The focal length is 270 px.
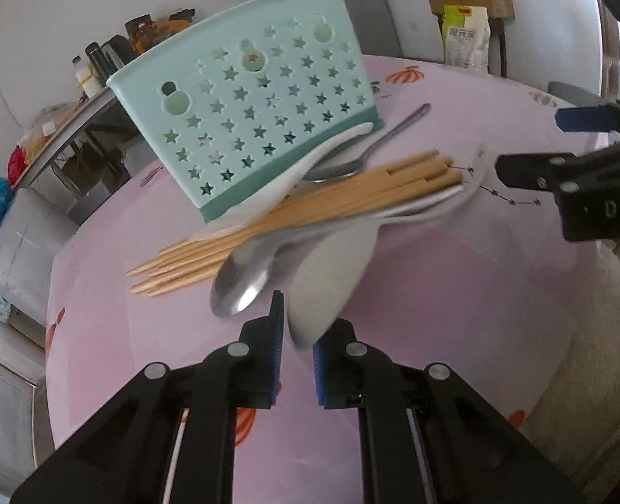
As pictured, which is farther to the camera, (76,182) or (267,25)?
(76,182)

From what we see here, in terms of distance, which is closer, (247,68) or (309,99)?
(247,68)

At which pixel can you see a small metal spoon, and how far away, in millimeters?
(367, 151), 205 millimeters

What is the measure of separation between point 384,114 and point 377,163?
9.1cm

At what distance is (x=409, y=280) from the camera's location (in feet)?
0.424

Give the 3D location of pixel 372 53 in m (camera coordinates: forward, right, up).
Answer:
(1.583, 0.491, 1.479)

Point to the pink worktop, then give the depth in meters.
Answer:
[122, 327], 0.174 meters

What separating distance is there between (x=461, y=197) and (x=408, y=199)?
0.116ft

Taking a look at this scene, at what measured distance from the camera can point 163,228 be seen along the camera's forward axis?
245 mm

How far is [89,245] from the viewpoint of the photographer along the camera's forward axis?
1.003 feet

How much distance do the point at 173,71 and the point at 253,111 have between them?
6.2 centimetres

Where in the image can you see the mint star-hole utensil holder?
[249, 116]

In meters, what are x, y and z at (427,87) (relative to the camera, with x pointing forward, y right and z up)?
(0.262, 0.147, 0.197)

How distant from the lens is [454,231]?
0.136m

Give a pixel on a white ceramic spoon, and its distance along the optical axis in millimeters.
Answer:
(297,173), 186 millimeters

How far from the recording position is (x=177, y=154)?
15.2 centimetres

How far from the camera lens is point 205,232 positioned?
0.199m

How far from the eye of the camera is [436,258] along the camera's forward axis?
13.1cm

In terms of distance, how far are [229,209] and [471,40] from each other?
1.426m

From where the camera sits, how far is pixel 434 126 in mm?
205

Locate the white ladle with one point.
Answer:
(332, 278)

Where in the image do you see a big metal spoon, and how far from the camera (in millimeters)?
(240, 285), 150 millimeters

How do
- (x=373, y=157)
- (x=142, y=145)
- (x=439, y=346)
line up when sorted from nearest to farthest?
(x=439, y=346), (x=373, y=157), (x=142, y=145)
